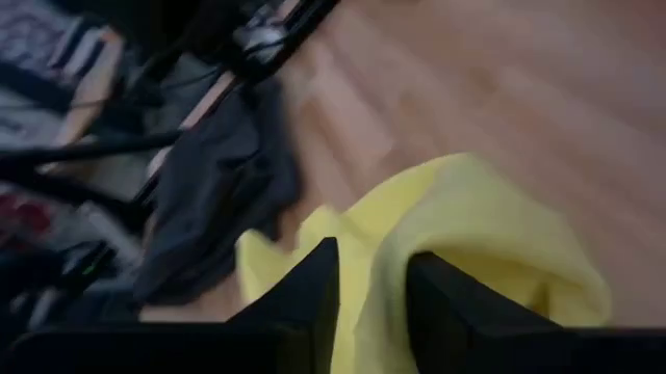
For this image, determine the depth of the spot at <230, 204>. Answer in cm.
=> From the lens, the spot at <230, 204> is about 38.1 cm away.
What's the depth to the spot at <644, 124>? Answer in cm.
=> The spot at <644, 124> appears at a camera distance of 20.8 cm.
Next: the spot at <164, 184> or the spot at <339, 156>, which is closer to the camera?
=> Of the spot at <164, 184> and the spot at <339, 156>, the one in front from the camera's view is the spot at <339, 156>.
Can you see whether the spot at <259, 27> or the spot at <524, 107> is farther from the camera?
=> Between the spot at <259, 27> and the spot at <524, 107>, the more distant from the lens is the spot at <259, 27>.
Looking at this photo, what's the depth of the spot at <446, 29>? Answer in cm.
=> The camera sees the spot at <446, 29> at a depth of 35.0 cm.
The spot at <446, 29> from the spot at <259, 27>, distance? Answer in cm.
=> The spot at <259, 27> lies at a distance from the spot at <446, 29> of about 34.0 cm.
